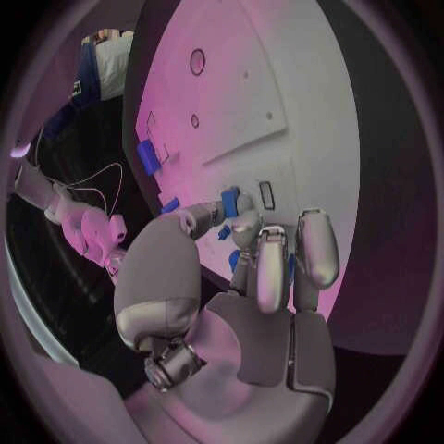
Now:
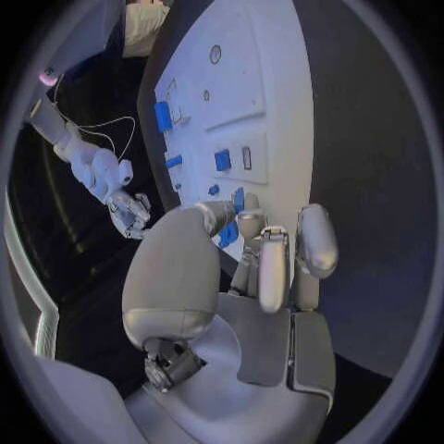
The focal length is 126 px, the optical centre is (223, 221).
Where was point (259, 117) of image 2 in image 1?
[279, 136]
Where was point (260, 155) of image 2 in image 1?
[287, 190]
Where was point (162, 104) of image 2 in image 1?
[145, 144]
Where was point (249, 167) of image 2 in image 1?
[271, 207]
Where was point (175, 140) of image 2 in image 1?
[167, 181]
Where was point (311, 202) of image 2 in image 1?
[354, 233]
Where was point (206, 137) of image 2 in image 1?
[204, 173]
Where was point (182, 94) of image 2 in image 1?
[165, 127]
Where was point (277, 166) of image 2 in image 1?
[310, 198]
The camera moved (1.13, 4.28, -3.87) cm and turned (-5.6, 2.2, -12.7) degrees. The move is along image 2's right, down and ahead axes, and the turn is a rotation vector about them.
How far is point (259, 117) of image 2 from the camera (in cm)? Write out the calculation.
In image 1: (279, 136)
Lens distortion: too large to triangulate
Depth by eye ≈ 12.0 cm
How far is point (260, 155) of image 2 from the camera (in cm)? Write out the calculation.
In image 1: (287, 190)
Lens distortion: too large to triangulate
Depth by eye ≈ 13.5 cm
